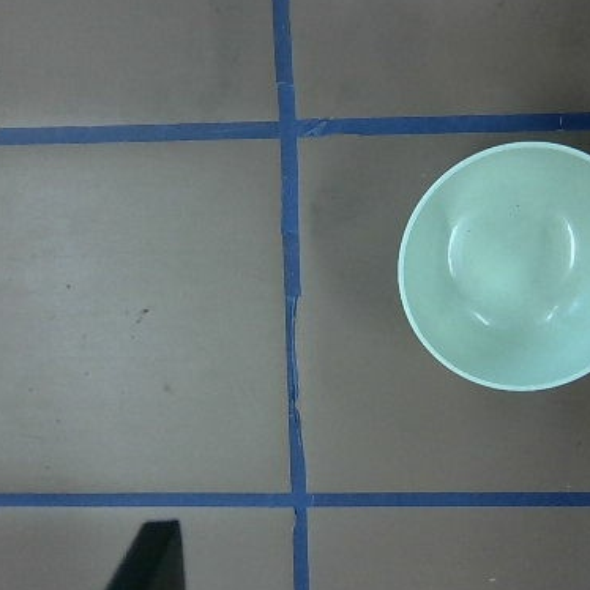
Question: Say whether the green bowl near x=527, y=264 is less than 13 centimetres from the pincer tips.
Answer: no

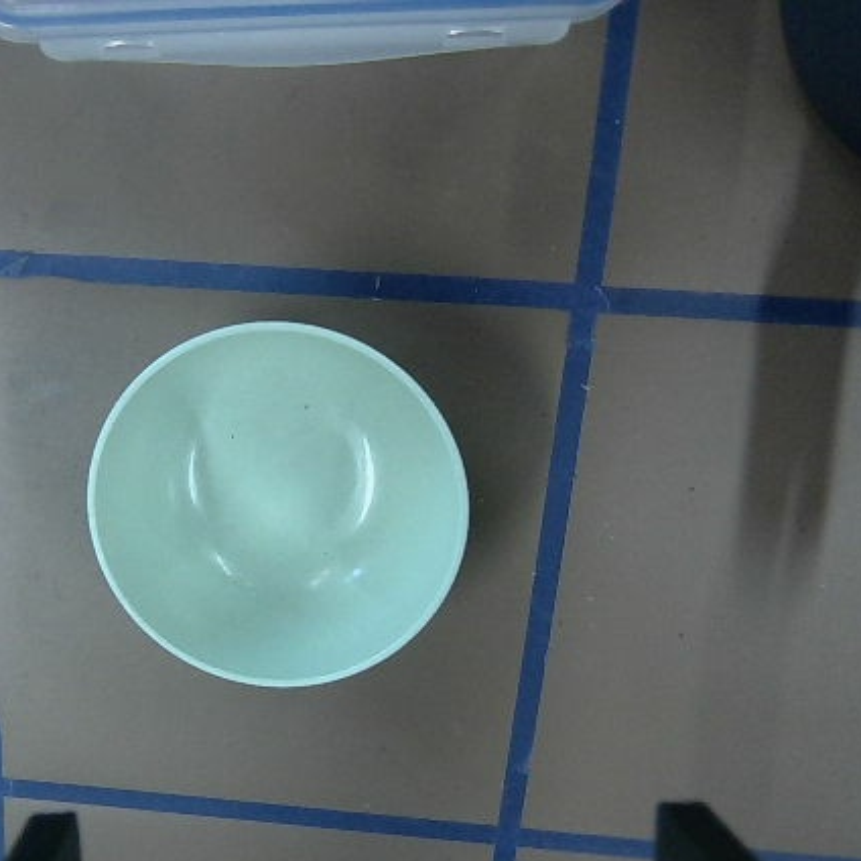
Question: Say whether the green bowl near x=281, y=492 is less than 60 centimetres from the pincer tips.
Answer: yes

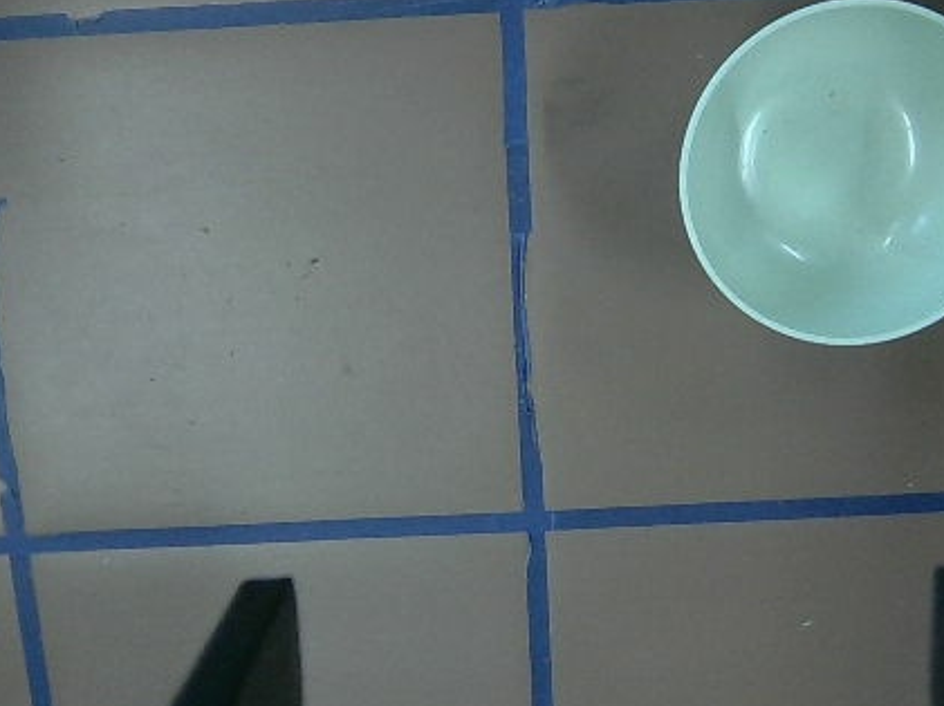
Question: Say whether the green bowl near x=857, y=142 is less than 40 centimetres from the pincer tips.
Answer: yes

